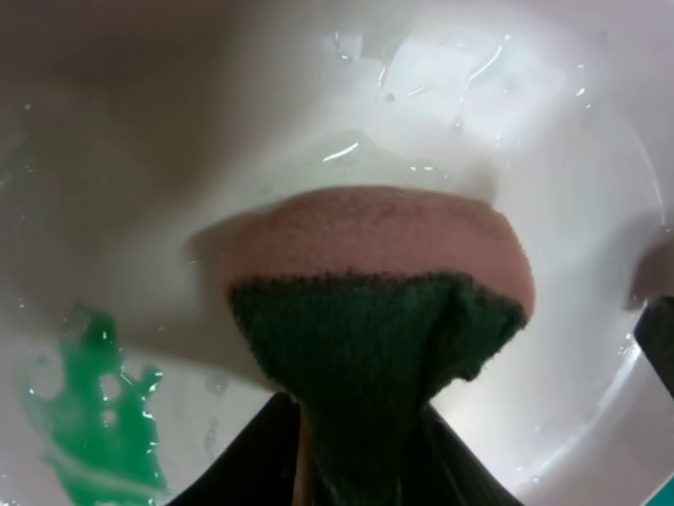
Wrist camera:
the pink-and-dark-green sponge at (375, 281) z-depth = 2.7 inches
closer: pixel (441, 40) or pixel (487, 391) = Pixel (441, 40)
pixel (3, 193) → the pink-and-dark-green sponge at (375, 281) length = 2.4 inches
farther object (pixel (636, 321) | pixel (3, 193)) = Pixel (636, 321)
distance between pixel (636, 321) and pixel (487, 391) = 1.7 inches
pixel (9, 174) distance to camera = 2.9 inches
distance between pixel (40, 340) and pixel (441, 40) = 3.5 inches
